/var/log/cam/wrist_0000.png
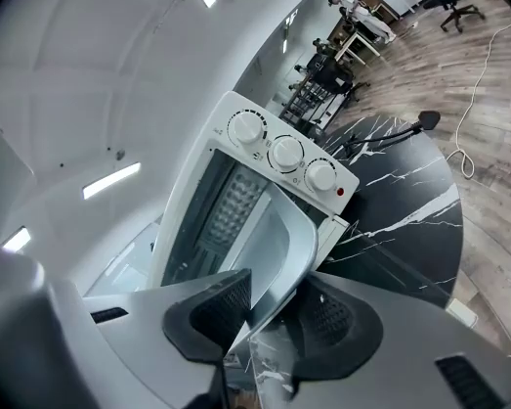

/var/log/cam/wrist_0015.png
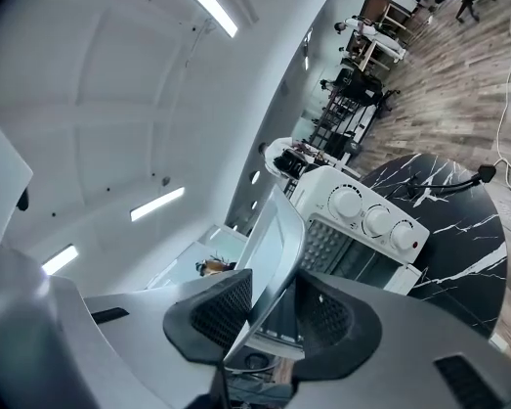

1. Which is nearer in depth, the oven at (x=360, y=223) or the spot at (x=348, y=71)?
oven at (x=360, y=223)
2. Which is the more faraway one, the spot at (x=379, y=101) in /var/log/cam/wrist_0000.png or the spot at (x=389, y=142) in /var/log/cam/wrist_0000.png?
spot at (x=379, y=101) in /var/log/cam/wrist_0000.png
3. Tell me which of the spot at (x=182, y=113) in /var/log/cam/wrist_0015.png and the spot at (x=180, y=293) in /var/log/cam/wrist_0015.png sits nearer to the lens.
spot at (x=180, y=293) in /var/log/cam/wrist_0015.png
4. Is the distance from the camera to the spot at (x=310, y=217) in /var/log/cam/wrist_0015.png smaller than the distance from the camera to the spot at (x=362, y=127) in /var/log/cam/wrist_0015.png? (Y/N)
Y
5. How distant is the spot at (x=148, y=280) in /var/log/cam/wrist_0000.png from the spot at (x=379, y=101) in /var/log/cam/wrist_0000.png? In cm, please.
256.5
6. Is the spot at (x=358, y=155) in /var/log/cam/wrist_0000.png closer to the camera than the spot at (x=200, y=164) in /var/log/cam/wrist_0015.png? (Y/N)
Y
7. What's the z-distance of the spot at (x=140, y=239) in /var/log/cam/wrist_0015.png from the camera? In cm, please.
278.7
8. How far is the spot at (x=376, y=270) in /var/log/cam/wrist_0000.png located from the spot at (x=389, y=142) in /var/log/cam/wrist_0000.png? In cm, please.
22.9
